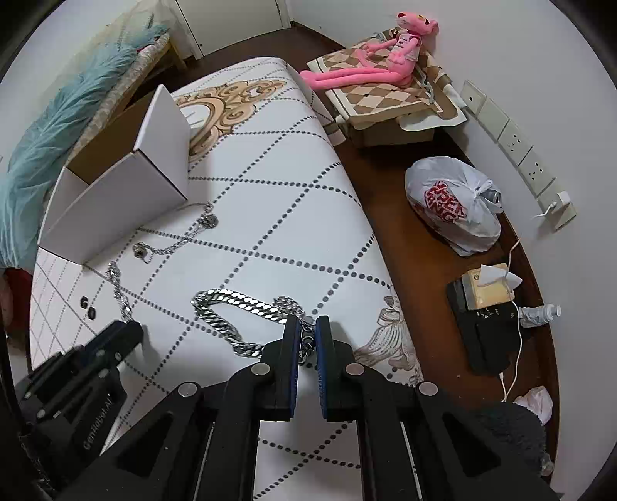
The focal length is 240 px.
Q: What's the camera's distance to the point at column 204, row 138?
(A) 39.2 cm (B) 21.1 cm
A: (B) 21.1 cm
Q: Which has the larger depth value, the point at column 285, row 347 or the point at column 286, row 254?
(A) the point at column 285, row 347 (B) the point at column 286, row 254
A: (B) the point at column 286, row 254
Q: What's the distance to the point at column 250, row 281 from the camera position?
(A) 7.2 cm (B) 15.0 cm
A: (B) 15.0 cm
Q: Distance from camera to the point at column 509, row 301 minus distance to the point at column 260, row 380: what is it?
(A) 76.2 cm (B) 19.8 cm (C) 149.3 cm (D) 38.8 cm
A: (D) 38.8 cm
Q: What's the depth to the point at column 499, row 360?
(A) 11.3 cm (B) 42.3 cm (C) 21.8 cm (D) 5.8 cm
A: (B) 42.3 cm
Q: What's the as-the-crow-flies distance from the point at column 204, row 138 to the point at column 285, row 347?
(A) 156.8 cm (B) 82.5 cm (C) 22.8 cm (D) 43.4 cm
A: (C) 22.8 cm
